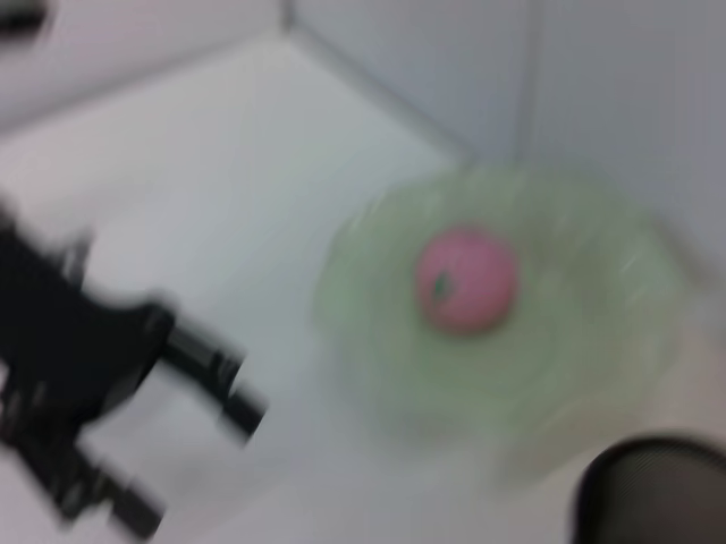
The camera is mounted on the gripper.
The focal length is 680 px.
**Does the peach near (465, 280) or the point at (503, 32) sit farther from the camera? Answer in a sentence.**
The point at (503, 32) is further.

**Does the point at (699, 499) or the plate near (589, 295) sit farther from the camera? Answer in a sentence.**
The plate near (589, 295) is further.

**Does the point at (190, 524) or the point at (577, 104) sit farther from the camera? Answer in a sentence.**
The point at (577, 104) is further.

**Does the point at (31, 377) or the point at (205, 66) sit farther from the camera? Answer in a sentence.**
The point at (205, 66) is further.

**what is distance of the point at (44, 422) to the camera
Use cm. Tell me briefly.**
Looks like 28.7 cm.

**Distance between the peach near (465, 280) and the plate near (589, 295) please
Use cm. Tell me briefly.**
About 8.7 cm, straight-line.

